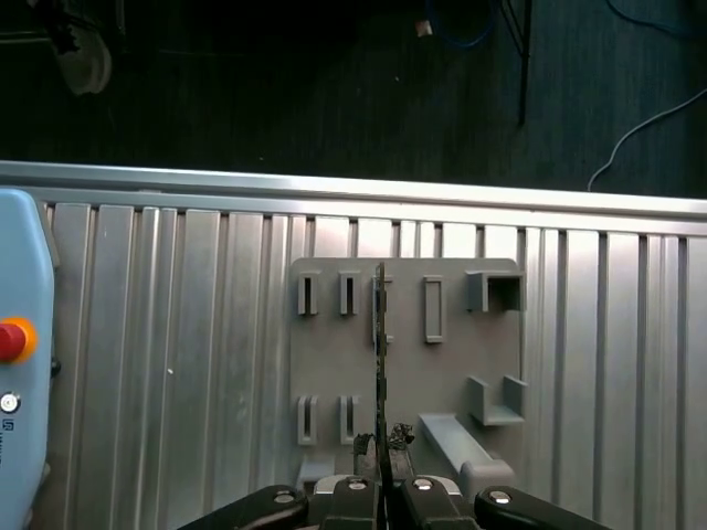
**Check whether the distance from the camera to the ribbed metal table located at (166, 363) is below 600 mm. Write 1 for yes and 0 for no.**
1

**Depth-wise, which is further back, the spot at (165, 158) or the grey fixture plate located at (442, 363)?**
spot at (165, 158)

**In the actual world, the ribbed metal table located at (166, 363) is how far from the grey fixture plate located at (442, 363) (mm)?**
249

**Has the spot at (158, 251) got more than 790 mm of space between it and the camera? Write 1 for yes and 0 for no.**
0

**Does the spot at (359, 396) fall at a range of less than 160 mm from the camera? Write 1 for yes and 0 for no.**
0

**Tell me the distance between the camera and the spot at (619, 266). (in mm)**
413

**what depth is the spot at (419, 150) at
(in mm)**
1227

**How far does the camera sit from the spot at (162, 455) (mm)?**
388

